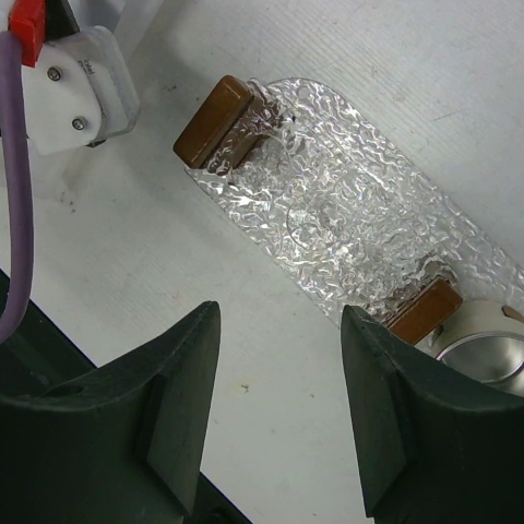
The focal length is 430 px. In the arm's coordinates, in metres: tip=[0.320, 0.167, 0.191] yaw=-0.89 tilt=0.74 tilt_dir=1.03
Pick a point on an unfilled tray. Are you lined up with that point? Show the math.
Unfilled tray: pixel (355, 207)
Going straight down, the gripper lands at: (355, 243)
Gap right in the picture ≈ -0.001 m
Gap up in the picture ≈ 0.027 m
Picture right, in the arm's axes = (cos(yaw), sin(yaw)) = (cos(-0.89), sin(-0.89)) = (0.629, -0.777)
Picture up, in the arm's axes = (-sin(yaw), cos(yaw)) = (0.777, 0.629)
Move = gap right × picture right + gap up × picture up = -0.001 × (0.629, -0.777) + 0.027 × (0.777, 0.629) = (0.020, 0.018) m
New position = tip + move = (0.320, 0.167) + (0.020, 0.018) = (0.340, 0.185) m
Distance to move = √(0.020² + 0.018²) = 0.027 m
Lined up (within 0.02 m)? 0.027 ≥ 0.02, so no
